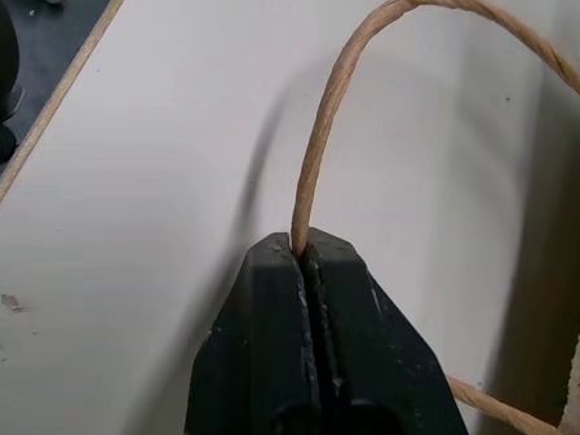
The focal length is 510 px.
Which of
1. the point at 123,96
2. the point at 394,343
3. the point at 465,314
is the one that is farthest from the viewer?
the point at 465,314

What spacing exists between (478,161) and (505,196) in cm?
1.4

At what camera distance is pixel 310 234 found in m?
0.095

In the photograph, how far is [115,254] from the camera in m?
0.090

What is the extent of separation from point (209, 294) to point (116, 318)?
1.8 cm

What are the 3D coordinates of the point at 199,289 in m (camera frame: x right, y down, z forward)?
(-0.017, 0.014, 0.098)

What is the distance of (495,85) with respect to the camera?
0.501 feet

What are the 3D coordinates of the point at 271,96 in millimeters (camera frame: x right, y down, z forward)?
(-4, -27, 113)

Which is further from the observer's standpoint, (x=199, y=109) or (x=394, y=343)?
(x=199, y=109)

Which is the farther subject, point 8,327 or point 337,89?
point 337,89

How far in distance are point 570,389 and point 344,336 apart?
75 millimetres

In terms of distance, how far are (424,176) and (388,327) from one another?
7.0cm

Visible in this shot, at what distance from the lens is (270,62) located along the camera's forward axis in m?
0.114

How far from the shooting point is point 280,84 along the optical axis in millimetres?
115

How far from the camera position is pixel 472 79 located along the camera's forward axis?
0.482 feet

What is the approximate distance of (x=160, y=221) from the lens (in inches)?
3.76

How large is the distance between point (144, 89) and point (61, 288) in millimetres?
41

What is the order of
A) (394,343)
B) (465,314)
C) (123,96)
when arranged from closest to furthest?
(394,343)
(123,96)
(465,314)

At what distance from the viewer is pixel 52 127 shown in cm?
8.6

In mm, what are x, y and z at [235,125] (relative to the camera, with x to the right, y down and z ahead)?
(-12, -19, 107)

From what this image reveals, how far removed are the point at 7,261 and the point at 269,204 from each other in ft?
0.171

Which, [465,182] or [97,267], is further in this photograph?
[465,182]

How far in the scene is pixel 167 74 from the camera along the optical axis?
100 millimetres
